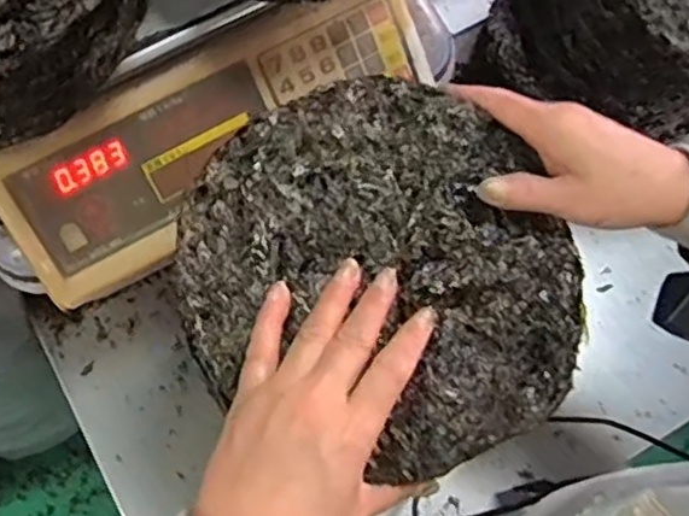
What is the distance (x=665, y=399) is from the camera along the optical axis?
730 millimetres

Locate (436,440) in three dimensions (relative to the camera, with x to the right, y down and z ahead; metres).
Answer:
(0.041, 0.082, 0.343)

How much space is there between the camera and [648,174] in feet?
1.222

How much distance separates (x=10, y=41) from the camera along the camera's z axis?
0.322 m

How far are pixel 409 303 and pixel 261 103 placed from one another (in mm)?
236

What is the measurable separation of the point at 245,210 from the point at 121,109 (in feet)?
0.593

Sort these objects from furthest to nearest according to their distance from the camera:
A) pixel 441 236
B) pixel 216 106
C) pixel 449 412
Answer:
1. pixel 216 106
2. pixel 441 236
3. pixel 449 412

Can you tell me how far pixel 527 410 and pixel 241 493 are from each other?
0.454 feet

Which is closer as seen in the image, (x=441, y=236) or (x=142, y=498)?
(x=441, y=236)

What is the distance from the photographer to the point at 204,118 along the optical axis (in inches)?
20.99

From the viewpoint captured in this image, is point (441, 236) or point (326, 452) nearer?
point (326, 452)

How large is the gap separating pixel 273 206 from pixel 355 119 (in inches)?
2.49

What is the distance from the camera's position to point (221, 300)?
0.369 m

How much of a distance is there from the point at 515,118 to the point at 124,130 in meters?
0.269

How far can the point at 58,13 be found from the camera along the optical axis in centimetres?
33.1

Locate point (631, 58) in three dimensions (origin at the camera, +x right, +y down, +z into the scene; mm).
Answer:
(228, -159, 613)

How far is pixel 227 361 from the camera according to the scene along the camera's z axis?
1.188 feet

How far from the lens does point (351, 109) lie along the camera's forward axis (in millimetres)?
396

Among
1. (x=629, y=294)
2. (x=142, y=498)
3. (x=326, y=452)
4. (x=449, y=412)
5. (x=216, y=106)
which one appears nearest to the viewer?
(x=326, y=452)

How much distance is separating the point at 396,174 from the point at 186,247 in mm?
113

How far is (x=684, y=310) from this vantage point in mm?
370

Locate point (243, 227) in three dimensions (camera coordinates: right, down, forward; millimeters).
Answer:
(-50, -15, 377)

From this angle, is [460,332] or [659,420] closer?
[460,332]
